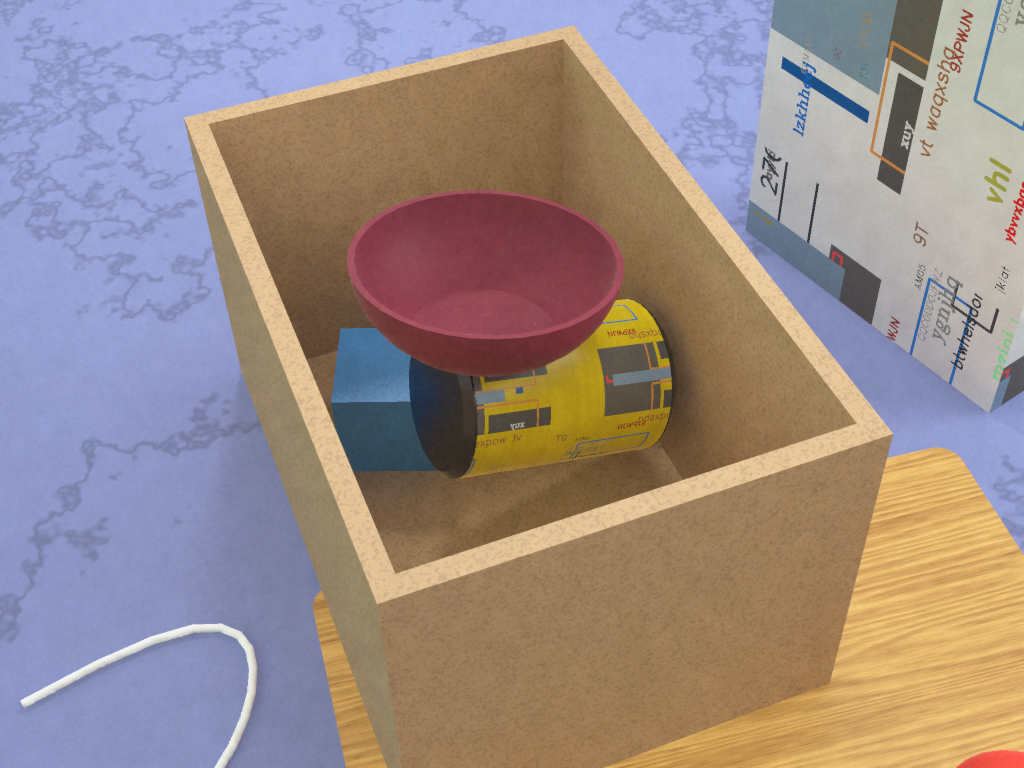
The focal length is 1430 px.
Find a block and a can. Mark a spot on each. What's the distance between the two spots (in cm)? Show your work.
Block: pixel (375, 404), depth ~ 70.5 cm
Can: pixel (551, 402), depth ~ 64.7 cm
Difference in the image plane ~ 8.5 cm
Depth difference = 70.5 - 64.7 = 5.8 cm
Total distance = sqrt(difference in the image plane**2 + depth difference**2) = sqrt(8.5**2 + 5.8**2) = 10.3 cm
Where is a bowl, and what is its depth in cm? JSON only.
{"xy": [484, 280], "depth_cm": 66.6}
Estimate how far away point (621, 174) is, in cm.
69.2
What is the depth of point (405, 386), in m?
0.71
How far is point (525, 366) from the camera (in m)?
0.59
